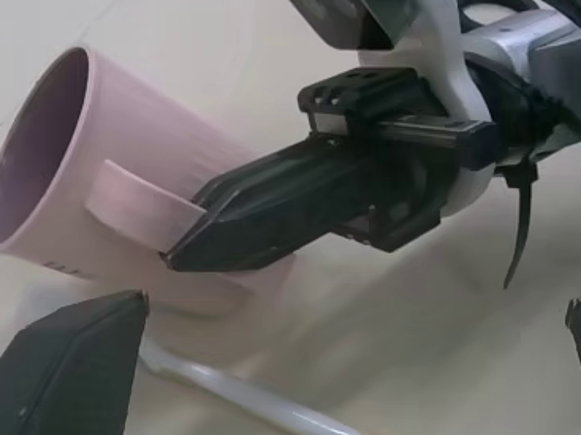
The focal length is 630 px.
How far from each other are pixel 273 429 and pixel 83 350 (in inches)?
7.59

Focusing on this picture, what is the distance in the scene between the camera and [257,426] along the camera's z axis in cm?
25.5

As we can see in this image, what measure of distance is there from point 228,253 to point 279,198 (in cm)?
2.4

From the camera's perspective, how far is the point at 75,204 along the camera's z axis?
0.199m

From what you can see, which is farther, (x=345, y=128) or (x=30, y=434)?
(x=345, y=128)

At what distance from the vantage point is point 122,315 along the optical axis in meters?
0.091

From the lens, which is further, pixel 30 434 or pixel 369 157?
pixel 369 157

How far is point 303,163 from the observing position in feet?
0.700

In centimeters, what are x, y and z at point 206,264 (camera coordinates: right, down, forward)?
(-2.5, 1.5, 19.2)

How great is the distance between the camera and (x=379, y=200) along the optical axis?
0.727 ft

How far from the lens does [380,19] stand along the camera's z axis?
199 millimetres

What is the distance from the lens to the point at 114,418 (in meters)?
0.084

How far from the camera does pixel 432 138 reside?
20.3cm

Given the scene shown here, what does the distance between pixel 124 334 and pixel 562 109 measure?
21.3 cm

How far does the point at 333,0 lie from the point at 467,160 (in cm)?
6.6

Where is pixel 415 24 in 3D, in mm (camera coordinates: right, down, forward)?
(41, -63, 208)

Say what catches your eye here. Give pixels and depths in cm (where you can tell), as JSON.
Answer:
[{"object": "mug", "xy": [113, 179]}, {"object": "toothbrush", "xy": [271, 407], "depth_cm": 25.6}]
